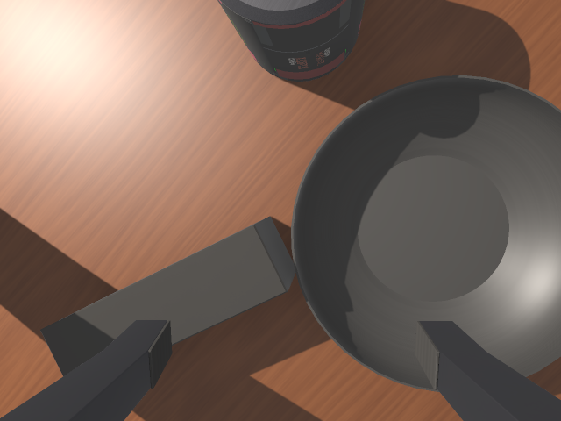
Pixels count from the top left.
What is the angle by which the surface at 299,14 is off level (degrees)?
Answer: 45°
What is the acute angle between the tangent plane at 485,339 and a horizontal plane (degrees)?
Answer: 41°
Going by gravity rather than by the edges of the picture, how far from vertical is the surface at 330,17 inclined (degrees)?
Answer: 0°
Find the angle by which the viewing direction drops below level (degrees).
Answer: 83°
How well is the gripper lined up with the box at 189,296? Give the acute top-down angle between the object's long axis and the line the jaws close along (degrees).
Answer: 26°
